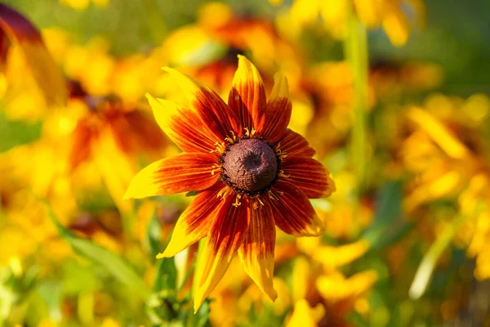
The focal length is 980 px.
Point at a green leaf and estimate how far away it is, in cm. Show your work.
Location: (101, 257)
Opposite edges: (40, 200), (149, 293)
Apparent size = sqrt((149 - 40)^2 + (293 - 200)^2) = 143 px
True size ≈ 5.3 cm
Depth = focal length * true size / apparent size = 980 * 5.3 / 143 = 36.3 cm
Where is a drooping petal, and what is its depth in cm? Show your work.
Location: (220, 248)
Opposite edges: (194, 311), (243, 201)
Apparent size = sqrt((243 - 194)^2 + (311 - 201)^2) = 120 px
True size ≈ 3.9 cm
Depth = focal length * true size / apparent size = 980 * 3.9 / 120 = 31.9 cm
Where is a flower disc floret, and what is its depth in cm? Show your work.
Location: (249, 166)
Opposite edges: (221, 170), (278, 162)
Apparent size = sqrt((278 - 221)^2 + (170 - 162)^2) = 58 px
True size ≈ 1.9 cm
Depth = focal length * true size / apparent size = 980 * 1.9 / 58 = 32.1 cm
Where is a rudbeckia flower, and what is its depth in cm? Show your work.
Location: (235, 176)
Opposite edges: (240, 55), (262, 291)
Apparent size = sqrt((262 - 240)^2 + (291 - 55)^2) = 237 px
True size ≈ 7.8 cm
Depth = focal length * true size / apparent size = 980 * 7.8 / 237 = 32.3 cm
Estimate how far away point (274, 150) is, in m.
0.329
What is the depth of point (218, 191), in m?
0.323
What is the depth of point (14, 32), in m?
0.371
